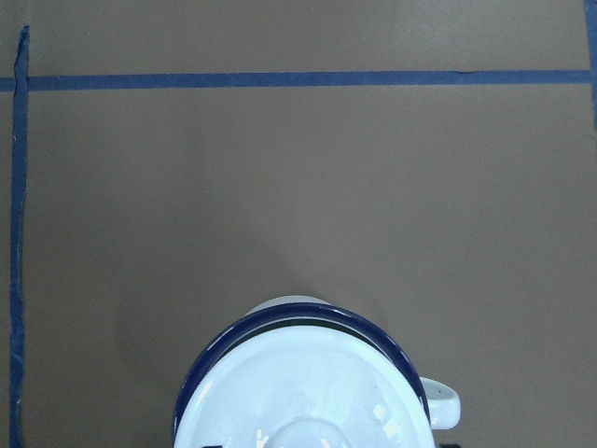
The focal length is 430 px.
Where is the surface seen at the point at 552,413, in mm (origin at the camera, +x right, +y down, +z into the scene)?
(174, 128, 294)

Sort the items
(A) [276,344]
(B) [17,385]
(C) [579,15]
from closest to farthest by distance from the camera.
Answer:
(A) [276,344] < (B) [17,385] < (C) [579,15]

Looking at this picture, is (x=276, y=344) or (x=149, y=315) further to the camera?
(x=149, y=315)

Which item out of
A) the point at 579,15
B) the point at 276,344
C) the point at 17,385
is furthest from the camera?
the point at 579,15

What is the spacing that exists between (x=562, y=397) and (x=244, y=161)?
0.887 ft

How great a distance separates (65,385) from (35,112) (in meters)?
0.18

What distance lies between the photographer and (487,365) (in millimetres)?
294

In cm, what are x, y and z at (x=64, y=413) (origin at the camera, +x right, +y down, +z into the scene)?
(-15.3, 12.3, 28.2)

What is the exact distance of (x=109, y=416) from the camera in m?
0.28

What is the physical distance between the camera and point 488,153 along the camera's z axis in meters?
0.30

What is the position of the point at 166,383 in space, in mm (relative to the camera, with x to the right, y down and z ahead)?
(-87, 104, 286)

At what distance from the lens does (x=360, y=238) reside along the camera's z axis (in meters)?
0.29

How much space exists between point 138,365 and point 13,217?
0.13 meters

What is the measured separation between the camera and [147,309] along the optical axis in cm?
28.7

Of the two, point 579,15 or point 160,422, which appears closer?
point 160,422

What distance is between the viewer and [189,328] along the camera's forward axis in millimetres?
288

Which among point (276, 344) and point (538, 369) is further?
point (538, 369)

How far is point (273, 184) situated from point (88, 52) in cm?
15.5

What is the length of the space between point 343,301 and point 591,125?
0.21 metres

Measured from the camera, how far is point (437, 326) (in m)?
0.29

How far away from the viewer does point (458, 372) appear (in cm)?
29.3

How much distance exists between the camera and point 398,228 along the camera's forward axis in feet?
0.97

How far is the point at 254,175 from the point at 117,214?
9.5 cm
